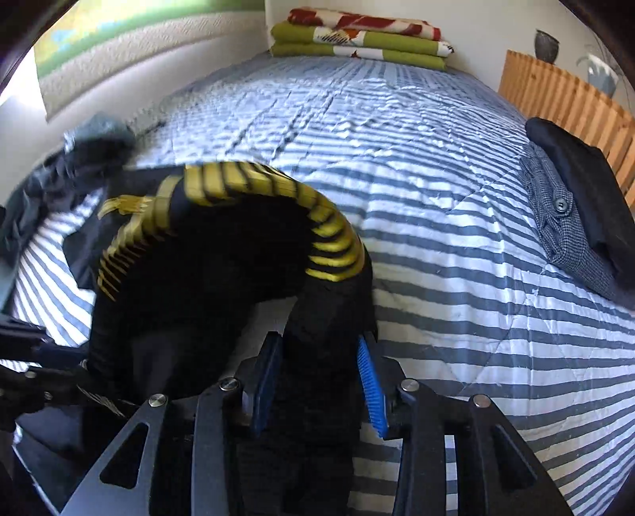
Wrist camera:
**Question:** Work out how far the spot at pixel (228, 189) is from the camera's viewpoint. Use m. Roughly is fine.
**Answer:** 0.08 meters

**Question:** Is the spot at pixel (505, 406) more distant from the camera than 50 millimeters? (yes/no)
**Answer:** yes

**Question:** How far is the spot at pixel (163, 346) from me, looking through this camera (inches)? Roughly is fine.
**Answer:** 4 inches

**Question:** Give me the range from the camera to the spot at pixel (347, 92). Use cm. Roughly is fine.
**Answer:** 37 centimeters

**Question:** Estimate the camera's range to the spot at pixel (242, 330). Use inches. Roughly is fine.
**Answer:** 6 inches

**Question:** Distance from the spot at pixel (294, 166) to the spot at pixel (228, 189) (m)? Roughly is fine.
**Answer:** 0.17 meters

